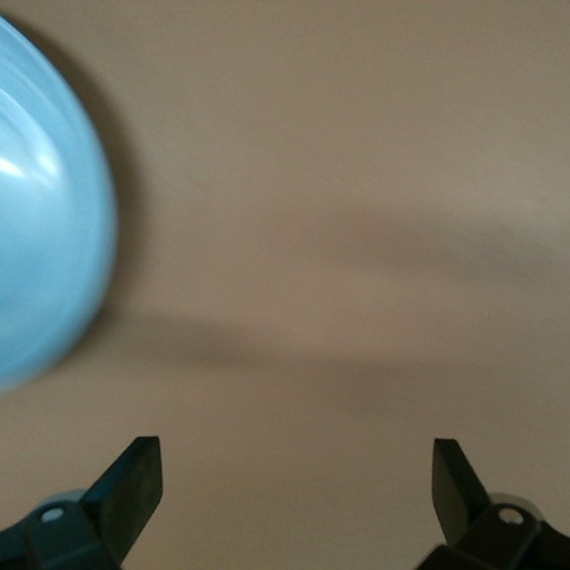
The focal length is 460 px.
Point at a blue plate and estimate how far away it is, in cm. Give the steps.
Position in the image: (27, 192)
Edges: (28, 42), (28, 378)
Size in pixels = 378 - 42 = 336 px
Actual size: about 16.2 cm
Distance from the camera = focal length * actual size / size in pixels = 460 * 16.2 / 336 = 22.2 cm
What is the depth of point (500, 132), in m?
0.250
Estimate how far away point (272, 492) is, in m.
0.286
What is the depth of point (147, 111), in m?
0.236
